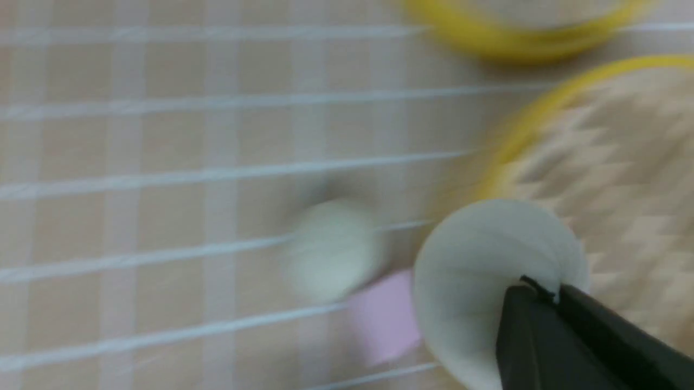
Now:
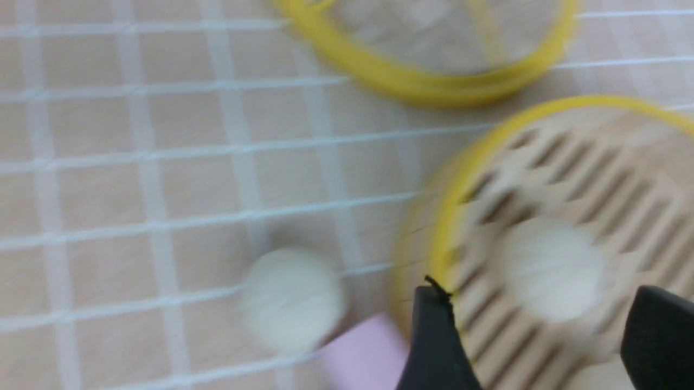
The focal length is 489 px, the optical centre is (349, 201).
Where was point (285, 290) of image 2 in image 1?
[324, 241]
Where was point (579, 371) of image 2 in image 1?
hidden
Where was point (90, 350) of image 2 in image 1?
[142, 293]
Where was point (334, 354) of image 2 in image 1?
[369, 301]
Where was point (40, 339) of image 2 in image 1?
[97, 282]
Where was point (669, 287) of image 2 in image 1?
out of view
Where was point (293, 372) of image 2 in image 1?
[328, 319]
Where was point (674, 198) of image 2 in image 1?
out of view
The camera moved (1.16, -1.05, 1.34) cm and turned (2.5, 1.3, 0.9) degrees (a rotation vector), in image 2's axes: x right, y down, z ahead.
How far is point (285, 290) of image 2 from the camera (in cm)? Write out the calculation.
Same point in image 1: (324, 241)
Lens distortion: small
Without the rotation = (324, 241) rotated by (-2.5, -1.3, -0.9) degrees = (314, 263)
Parallax in x = 314 - 285 = 29 px
Pixels from centre = 314 - 349 = -35 px
Depth = (focal length · move right - pixels from centre · move ahead) / parallax = (489 · 1.16 - (-35) · 1.34) / 29 = (567.24 - (-46.9)) / 29 = 614.14 / 29 = 21.2 cm
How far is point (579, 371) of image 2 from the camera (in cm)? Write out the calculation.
Same point in image 1: hidden, so can't triangulate
Depth by eye ≈ 25.0 cm
